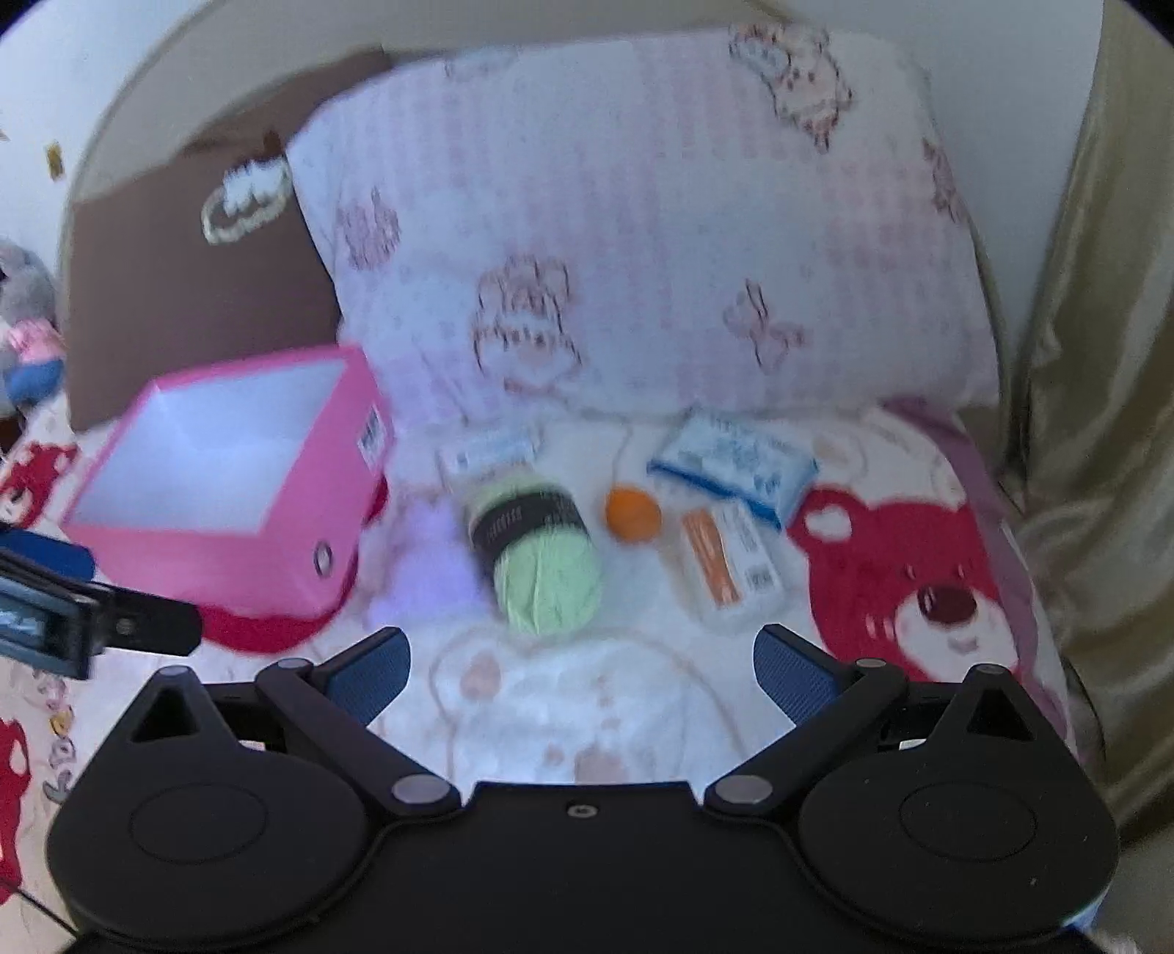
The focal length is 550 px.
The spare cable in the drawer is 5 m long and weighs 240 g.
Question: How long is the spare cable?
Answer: The spare cable is 5 m long.

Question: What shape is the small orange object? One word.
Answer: Round

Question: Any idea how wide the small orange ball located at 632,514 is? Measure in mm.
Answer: 43 mm.

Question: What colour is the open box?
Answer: Pink with a white inside

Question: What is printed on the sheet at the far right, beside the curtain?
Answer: A bear face

